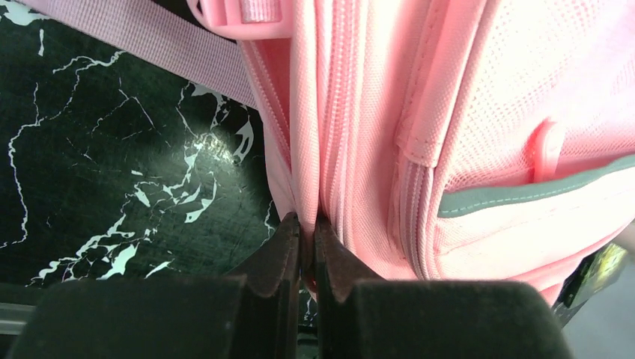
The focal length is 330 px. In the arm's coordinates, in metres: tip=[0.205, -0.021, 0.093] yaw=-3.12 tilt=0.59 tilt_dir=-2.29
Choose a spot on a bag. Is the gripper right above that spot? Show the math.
Bag: at (446, 108)
Going straight down, the gripper lands at: (257, 160)
Offset right in the image ≈ 0.038 m
Offset up in the image ≈ 0.055 m
Image right, in the arm's axes = (cos(yaw), sin(yaw)) = (cos(-3.12), sin(-3.12)) = (-1.000, -0.022)
Image up, in the arm's axes = (-sin(yaw), cos(yaw)) = (0.022, -1.000)
Move = offset right · image right + offset up · image up = 0.038 · (-1.000, -0.022) + 0.055 · (0.022, -1.000) = (-0.037, -0.056) m
Goal = tip + move = (0.205, -0.021) + (-0.037, -0.056) = (0.168, -0.077) m
Length of the move = √((-0.037)² + (-0.056)²) = 0.067 m
Lined up (within 0.02 m)? 0.067 ≥ 0.02, so no
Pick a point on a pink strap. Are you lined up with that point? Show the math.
Pink strap: at (131, 24)
Going straight down, the gripper lands at: (257, 160)
Offset right in the image ≈ -0.058 m
Offset up in the image ≈ 0.082 m
Image right, in the arm's axes = (cos(yaw), sin(yaw)) = (cos(-3.12), sin(-3.12)) = (-1.000, -0.022)
Image up, in the arm's axes = (-sin(yaw), cos(yaw)) = (0.022, -1.000)
Move = offset right · image right + offset up · image up = -0.058 · (-1.000, -0.022) + 0.082 · (0.022, -1.000) = (0.060, -0.081) m
Goal = tip + move = (0.205, -0.021) + (0.060, -0.081) = (0.265, -0.102) m
Length of the move = √(0.060² + (-0.081)²) = 0.101 m
Lined up (within 0.02 m)? 0.101 ≥ 0.02, so no
